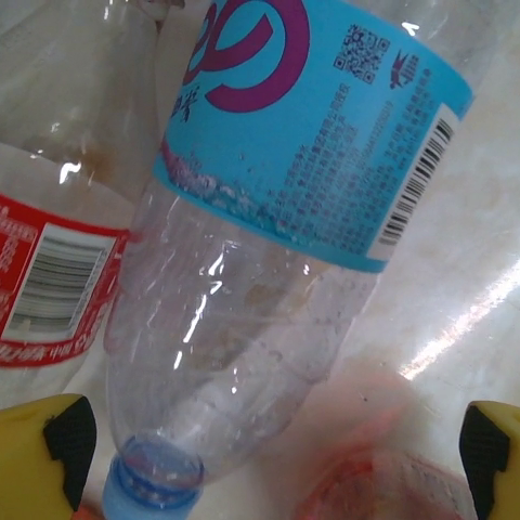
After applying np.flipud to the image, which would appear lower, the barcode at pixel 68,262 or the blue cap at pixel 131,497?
The barcode.
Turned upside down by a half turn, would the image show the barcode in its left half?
No.
